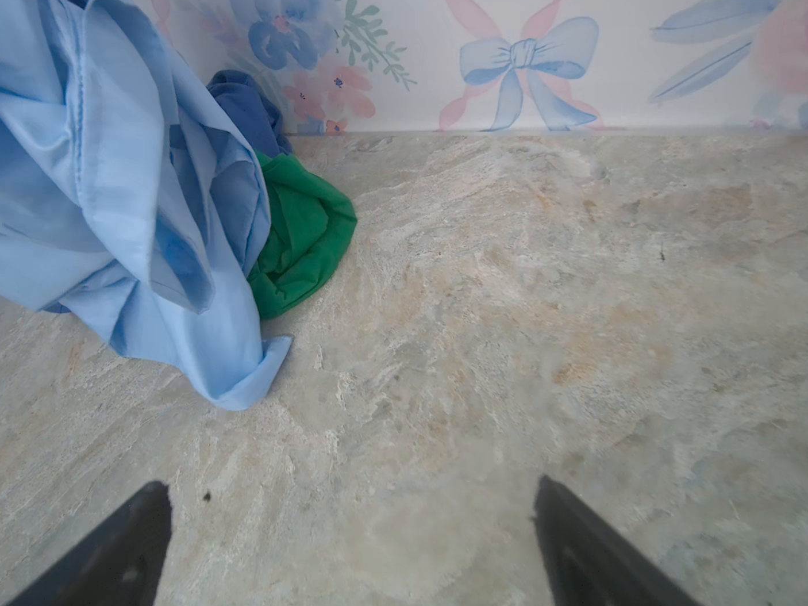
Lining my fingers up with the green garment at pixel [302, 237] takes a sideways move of 5.4 cm to the left.
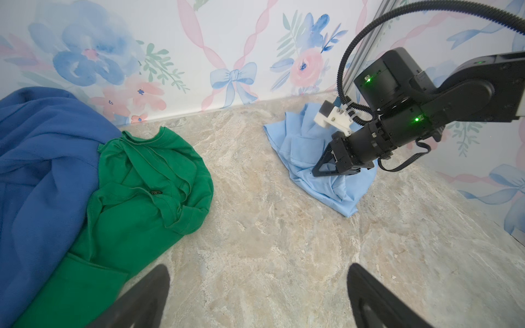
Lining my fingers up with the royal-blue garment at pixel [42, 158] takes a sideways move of 31.9 cm to the left.
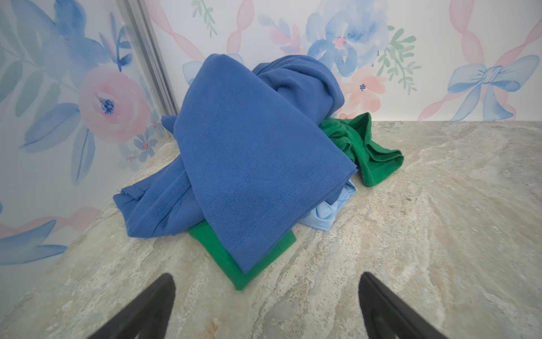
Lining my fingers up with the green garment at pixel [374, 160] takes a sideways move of 16.2 cm to the right.
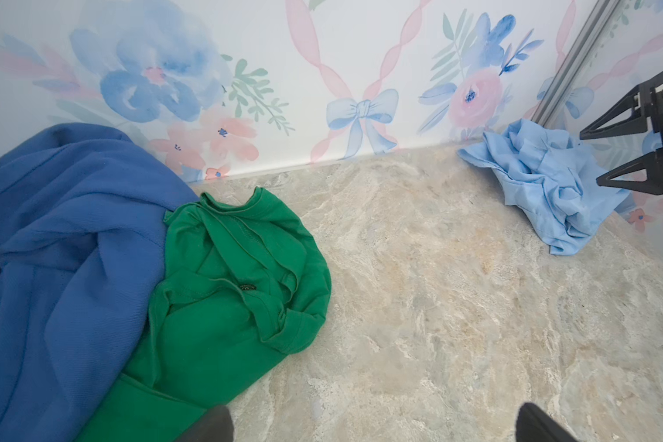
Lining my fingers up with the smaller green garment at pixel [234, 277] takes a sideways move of 15.5 cm to the left.
